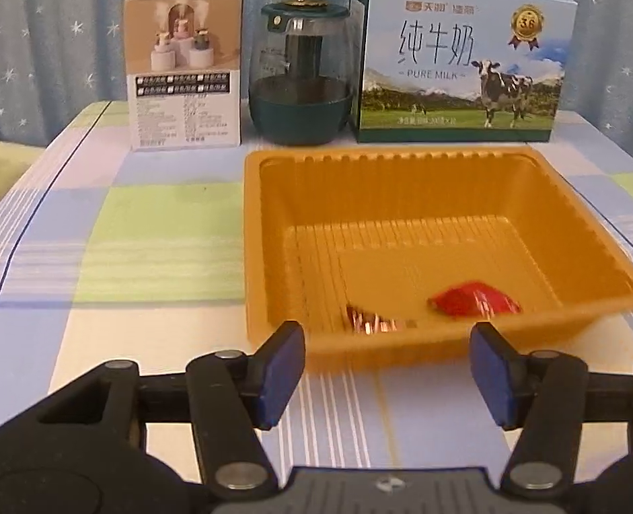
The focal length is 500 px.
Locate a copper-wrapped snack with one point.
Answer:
(373, 323)

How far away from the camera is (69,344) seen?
0.334m

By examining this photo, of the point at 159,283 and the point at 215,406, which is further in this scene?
the point at 159,283

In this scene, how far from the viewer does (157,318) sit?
1.183 ft

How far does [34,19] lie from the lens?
0.917 metres

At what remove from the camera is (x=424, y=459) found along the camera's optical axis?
27.6cm

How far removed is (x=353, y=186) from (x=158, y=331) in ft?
0.669

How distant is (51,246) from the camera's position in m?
0.415

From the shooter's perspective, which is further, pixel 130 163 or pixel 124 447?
pixel 130 163

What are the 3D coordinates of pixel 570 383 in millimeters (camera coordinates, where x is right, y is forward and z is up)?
(47, 84, -25)

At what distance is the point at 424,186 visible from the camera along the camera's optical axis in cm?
44.0

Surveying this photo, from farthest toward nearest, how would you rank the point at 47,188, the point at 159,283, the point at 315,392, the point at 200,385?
1. the point at 47,188
2. the point at 159,283
3. the point at 315,392
4. the point at 200,385

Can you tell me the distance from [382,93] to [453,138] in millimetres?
116

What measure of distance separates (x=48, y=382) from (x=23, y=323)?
6.7 cm

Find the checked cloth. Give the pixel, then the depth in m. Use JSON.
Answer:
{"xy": [134, 249], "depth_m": 0.422}

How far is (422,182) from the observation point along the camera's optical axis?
1.435 ft

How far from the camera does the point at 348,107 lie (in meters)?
0.586

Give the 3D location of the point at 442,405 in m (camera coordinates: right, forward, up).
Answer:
(0.078, 0.307, -0.097)

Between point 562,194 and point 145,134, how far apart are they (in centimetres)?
45.4
